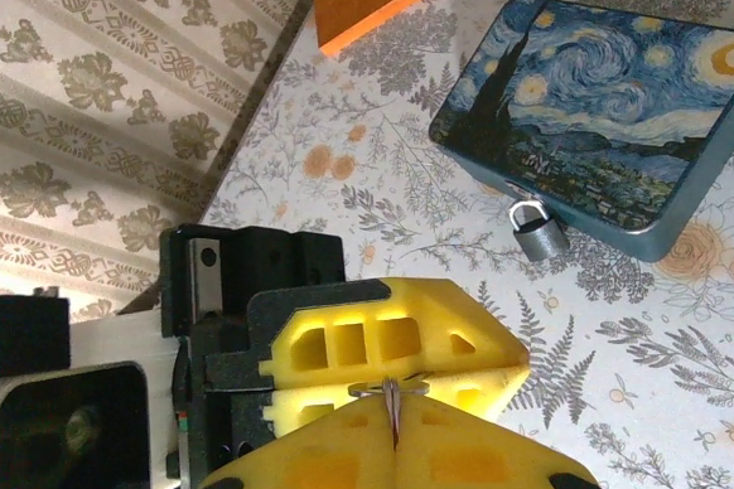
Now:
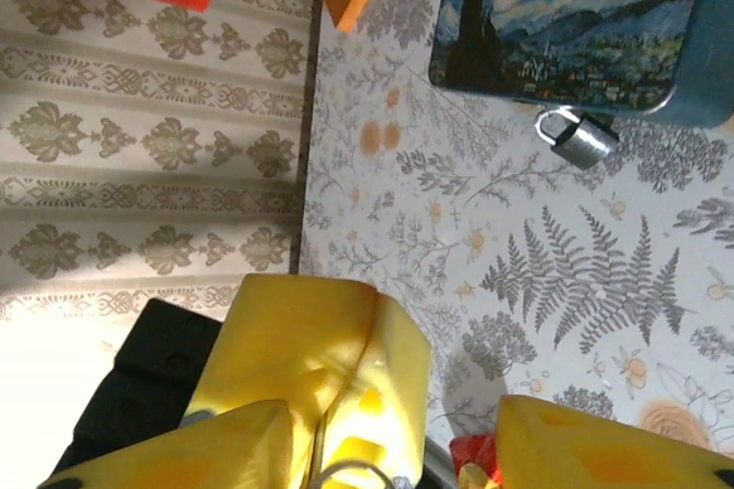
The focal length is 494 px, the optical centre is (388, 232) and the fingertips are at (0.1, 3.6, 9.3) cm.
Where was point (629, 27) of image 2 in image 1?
[632, 161]
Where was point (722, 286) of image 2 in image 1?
[622, 392]
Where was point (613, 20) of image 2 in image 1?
[620, 151]
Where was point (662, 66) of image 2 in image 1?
[652, 201]
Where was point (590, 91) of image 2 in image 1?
[586, 199]
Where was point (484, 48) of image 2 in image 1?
[494, 128]
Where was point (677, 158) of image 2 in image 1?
[613, 276]
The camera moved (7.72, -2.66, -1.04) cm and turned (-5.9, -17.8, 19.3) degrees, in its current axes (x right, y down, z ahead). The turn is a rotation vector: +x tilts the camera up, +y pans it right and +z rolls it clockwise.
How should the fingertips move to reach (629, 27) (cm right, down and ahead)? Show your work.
In image 1: (632, 161)
Lens distortion: small
With the camera's turn undone = (632, 161) rotated by (5.9, 17.8, -19.3) degrees = (814, -44)
Shift in x = 814 - 629 = 185 px
Pixels from centre = 814 - 388 = 426 px
Depth = (focal length · move right - pixels from centre · move ahead) / shift = (494 · 7.72 - 426 · (-1.04)) / 185 = (3813.68 - (-443.04)) / 185 = 4256.72 / 185 = 23.0 cm
Right of the camera ≈ 11.4 cm
Down from the camera ≈ -9.7 cm
Offset = (right, down, depth) - fingertips = (11.4, -9.7, 23.0) - (0.1, 3.6, 9.3) = (11.3, -13.3, 13.7) cm
If I closed now, would that point be between the fingertips? no
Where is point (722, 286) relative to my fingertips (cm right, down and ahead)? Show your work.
In image 1: (622, 392)
Lens distortion: small
With the camera's turn undone = (622, 392) rotated by (5.9, 17.8, -19.3) degrees = (885, 236)
Shift in x = 885 - 722 = 163 px
Pixels from centre = 885 - 388 = 497 px
Depth = (focal length · move right - pixels from centre · move ahead) / shift = (494 · 7.72 - 497 · (-1.04)) / 163 = (3813.68 - (-516.88)) / 163 = 4330.56 / 163 = 26.6 cm
Right of the camera ≈ 18.2 cm
Down from the camera ≈ 2.9 cm
Offset = (right, down, depth) - fingertips = (18.2, 2.9, 26.6) - (0.1, 3.6, 9.3) = (18.1, -0.7, 17.3) cm
If I closed now, would that point be between the fingertips? no
